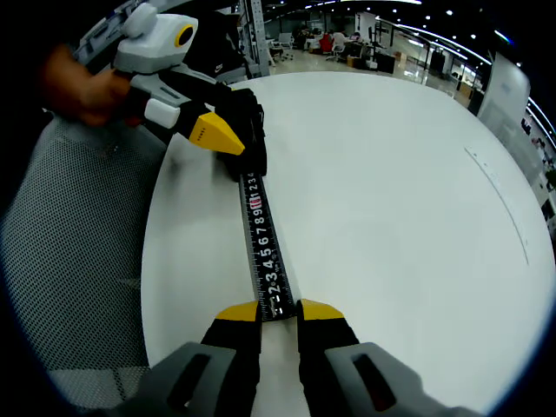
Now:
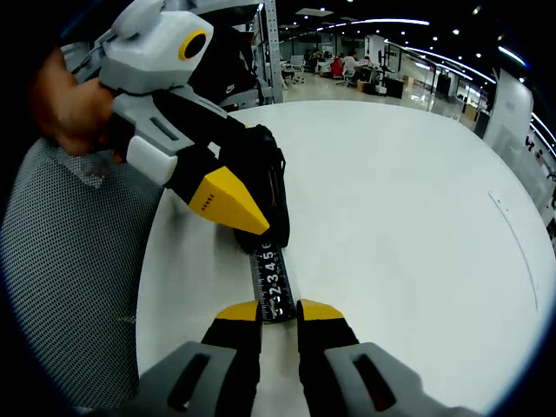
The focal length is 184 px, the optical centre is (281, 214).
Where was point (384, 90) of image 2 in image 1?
[375, 65]
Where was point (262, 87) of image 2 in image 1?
[250, 64]
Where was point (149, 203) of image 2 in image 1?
[153, 163]
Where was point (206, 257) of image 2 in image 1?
[204, 189]
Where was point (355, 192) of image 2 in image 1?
[326, 137]
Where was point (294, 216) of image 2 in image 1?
[273, 154]
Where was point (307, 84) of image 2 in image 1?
[296, 61]
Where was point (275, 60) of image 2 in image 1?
[261, 39]
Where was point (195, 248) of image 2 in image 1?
[195, 184]
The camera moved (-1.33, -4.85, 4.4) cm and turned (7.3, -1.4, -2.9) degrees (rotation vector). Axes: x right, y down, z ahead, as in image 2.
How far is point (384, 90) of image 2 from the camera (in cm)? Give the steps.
In image 1: (375, 65)
Lens distortion: too large to triangulate
Depth by eye ≈ 319.2 cm
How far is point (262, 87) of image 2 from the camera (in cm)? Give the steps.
In image 1: (250, 64)
Lens distortion: too large to triangulate
Depth by eye ≈ 80.9 cm
